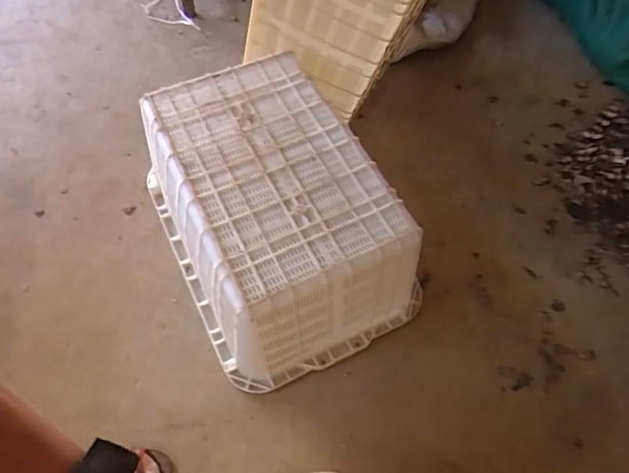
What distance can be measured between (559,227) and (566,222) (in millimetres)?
23

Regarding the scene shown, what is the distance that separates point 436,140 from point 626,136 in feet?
1.587

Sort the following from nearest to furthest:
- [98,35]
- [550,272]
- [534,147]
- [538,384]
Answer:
[538,384], [550,272], [534,147], [98,35]

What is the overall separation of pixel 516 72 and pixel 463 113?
0.778ft

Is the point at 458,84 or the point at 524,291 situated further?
the point at 458,84

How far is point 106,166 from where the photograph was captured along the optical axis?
1.181 meters

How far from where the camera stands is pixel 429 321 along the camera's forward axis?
1024 mm

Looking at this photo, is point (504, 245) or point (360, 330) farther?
point (504, 245)

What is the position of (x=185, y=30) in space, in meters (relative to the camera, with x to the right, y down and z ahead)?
(-0.382, -0.610, 1.428)

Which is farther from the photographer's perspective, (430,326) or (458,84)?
(458,84)

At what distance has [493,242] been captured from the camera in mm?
1122

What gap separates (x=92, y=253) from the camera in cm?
107.8

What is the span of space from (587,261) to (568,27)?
2.539ft

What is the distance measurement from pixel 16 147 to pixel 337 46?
854 mm

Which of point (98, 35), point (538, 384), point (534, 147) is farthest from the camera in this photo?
point (98, 35)

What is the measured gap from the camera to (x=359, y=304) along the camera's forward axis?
0.873 meters

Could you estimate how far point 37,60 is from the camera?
1364 mm

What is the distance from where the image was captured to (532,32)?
57.85 inches

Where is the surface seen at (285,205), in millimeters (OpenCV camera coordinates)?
(-50, -54, 836)

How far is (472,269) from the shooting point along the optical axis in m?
1.090

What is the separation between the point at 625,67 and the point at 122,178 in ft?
4.414

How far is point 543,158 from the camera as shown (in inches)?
49.05

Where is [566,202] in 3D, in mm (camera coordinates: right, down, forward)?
(617, -83, 1176)
